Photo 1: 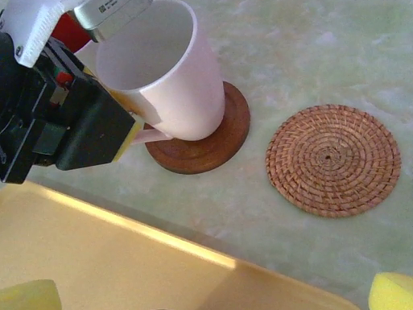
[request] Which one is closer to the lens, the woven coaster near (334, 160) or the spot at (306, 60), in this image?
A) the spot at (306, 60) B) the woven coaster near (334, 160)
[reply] B)
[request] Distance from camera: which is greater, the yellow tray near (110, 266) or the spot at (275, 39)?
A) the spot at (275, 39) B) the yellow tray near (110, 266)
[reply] A)
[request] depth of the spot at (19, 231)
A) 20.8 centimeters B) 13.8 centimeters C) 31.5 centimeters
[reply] C)
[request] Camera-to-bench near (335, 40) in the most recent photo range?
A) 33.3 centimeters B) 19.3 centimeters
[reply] A)
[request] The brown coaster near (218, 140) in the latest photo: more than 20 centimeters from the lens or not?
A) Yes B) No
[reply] A)
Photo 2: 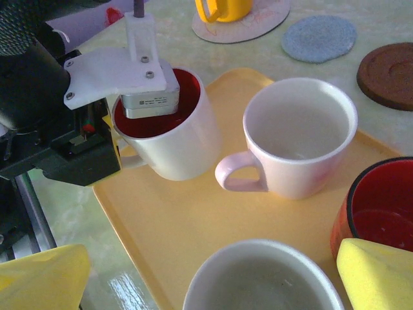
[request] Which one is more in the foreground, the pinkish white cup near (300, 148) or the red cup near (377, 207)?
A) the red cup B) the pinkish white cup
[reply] A)
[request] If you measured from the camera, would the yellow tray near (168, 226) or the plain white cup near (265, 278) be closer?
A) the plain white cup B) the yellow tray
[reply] A)
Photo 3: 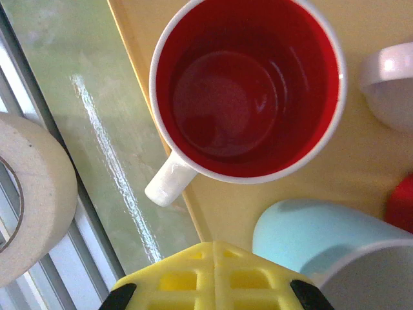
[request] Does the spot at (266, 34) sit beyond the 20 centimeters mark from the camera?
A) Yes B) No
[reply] B)
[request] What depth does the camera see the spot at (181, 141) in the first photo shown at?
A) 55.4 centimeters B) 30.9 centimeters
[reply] B)
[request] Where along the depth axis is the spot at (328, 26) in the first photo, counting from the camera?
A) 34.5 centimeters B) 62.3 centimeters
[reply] A)
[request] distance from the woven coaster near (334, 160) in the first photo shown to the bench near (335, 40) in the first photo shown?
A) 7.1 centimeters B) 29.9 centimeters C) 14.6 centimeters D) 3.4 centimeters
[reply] C)
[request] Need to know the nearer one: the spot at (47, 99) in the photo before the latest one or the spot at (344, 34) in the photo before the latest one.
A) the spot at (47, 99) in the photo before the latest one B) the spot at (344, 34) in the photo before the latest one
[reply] A)
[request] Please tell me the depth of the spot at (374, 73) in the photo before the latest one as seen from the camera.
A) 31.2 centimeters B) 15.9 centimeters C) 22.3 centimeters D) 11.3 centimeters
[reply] A)
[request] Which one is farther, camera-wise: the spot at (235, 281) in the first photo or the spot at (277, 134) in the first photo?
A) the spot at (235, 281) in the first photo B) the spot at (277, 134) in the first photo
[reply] B)
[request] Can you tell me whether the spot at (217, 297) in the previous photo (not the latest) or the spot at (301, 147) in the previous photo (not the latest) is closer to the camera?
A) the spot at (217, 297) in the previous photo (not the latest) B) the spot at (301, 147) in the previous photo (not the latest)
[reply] A)
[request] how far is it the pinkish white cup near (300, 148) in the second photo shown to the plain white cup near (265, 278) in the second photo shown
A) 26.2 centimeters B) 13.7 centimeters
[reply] B)
